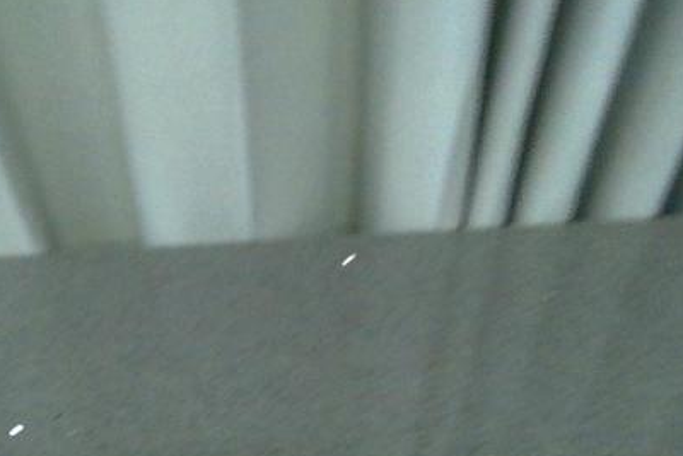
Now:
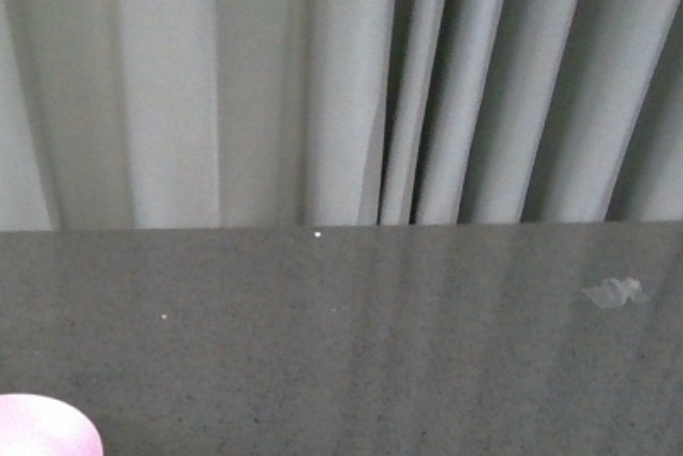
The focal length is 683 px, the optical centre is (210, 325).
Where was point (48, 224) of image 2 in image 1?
[31, 245]
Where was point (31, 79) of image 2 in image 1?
out of view
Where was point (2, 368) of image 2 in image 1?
out of view
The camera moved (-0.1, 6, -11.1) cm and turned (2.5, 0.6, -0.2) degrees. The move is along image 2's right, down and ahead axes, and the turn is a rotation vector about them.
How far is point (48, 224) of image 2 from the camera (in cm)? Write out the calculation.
Match in image 1: (31, 245)
Lens distortion: small
Without the rotation = (31, 245) rotated by (-2.5, -0.6, 0.2) degrees = (24, 274)
Disparity in y = 274 − 224 = 50 px
Pixels from centre = 274 − 325 = -51 px
Depth = (focal length × move down − pixels from centre × move ahead) / disparity = (683 × 6 − (-51) × (-11.1)) / 50 = (4098 − 566.1) / 50 = 3531.9 / 50 = 70.6 cm
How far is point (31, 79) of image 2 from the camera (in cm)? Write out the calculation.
Match in image 1: out of view, so can't triangulate
Depth ≈ 63.6 cm
